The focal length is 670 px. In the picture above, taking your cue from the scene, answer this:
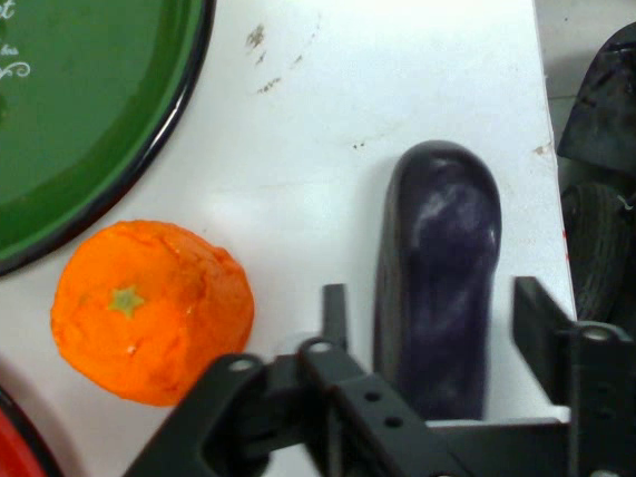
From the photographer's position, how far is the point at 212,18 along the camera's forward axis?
9.84 inches

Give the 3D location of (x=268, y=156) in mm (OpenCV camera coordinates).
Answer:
(-18, -31, 253)

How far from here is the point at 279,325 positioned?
0.801 ft

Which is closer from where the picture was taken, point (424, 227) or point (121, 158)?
point (424, 227)

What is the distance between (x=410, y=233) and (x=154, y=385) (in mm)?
89

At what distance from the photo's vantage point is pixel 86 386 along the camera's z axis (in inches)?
9.72

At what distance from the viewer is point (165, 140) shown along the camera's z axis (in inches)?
9.75

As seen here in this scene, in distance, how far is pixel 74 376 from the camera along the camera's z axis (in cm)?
24.8

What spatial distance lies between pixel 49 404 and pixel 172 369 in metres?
0.072

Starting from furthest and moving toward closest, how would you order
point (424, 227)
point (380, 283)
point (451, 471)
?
point (380, 283) > point (424, 227) > point (451, 471)

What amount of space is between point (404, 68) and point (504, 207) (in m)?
0.064

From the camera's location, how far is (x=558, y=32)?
2.658 ft

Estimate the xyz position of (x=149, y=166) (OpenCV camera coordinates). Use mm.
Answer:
(-63, -27, 255)

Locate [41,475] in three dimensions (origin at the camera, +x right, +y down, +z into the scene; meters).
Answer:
(-0.086, 0.074, 0.212)

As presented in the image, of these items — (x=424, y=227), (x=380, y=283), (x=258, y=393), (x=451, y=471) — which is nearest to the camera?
(x=451, y=471)

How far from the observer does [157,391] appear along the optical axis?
20.1cm

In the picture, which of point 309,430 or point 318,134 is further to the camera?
point 318,134

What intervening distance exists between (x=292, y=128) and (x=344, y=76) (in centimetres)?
2.8

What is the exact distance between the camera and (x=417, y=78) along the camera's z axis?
25.2 cm

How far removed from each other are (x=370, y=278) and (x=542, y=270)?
0.061 metres

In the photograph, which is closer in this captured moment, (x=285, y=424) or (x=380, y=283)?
(x=285, y=424)

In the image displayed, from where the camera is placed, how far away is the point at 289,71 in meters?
0.257
